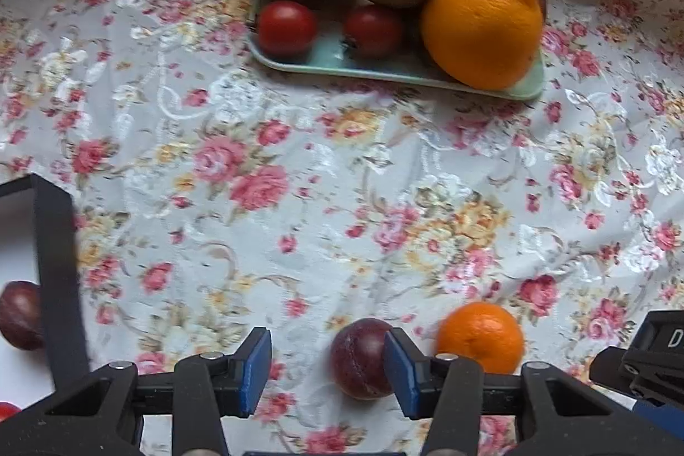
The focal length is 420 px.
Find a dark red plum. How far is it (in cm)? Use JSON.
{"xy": [359, 360], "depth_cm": 16.5}
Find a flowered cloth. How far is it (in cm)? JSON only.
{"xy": [322, 189], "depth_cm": 20.8}
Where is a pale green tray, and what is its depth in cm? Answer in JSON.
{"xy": [378, 69], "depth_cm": 22.0}
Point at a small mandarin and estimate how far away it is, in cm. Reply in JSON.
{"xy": [480, 337], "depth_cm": 16.4}
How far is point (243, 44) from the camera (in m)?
0.227
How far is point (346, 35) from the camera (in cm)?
20.8
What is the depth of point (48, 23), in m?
0.233
